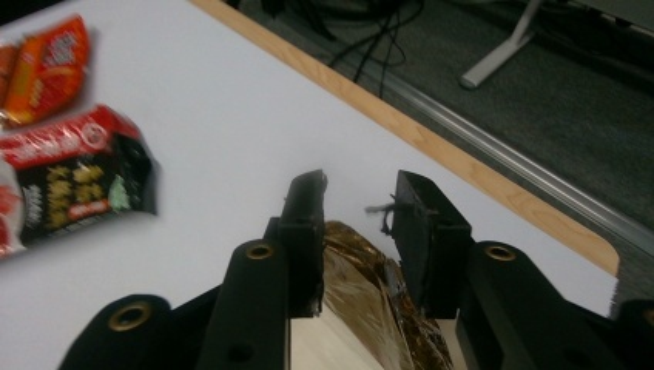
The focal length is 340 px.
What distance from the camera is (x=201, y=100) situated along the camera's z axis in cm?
41.6

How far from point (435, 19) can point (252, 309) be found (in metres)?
1.83

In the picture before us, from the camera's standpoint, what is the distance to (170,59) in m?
0.46

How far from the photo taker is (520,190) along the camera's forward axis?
1.212 ft

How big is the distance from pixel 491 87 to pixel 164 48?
1.28 meters

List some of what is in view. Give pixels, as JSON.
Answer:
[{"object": "sachet", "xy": [363, 304]}]

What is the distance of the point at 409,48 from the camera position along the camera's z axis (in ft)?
4.89

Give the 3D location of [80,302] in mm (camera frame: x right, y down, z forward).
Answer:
(-212, 102, 287)

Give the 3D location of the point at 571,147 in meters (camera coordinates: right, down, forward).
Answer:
(0.881, -0.134, 1.195)

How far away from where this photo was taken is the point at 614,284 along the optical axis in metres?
0.30

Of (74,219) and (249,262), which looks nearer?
(249,262)

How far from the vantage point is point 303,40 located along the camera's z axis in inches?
59.69

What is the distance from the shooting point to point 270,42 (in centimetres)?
50.7

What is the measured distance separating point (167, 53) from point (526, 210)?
496mm

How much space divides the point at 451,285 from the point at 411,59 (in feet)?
5.01

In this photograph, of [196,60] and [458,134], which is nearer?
[196,60]

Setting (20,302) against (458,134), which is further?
(458,134)

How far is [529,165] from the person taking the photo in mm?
1156
